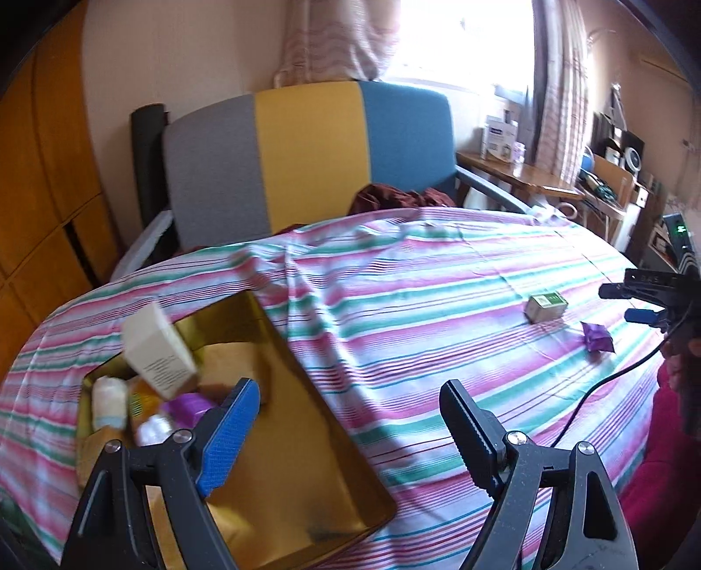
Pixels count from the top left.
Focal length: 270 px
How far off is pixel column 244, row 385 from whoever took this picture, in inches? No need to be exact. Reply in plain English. Pixel column 244, row 385 appears at a camera distance of 4 inches.
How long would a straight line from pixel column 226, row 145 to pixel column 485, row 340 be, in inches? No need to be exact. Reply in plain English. The 3D distance between pixel column 226, row 145 and pixel column 485, row 340 comes to 38 inches.
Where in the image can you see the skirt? I'd need a view that shows the skirt, and this one doesn't.
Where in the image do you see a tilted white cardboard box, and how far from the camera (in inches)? column 158, row 351, 8 inches
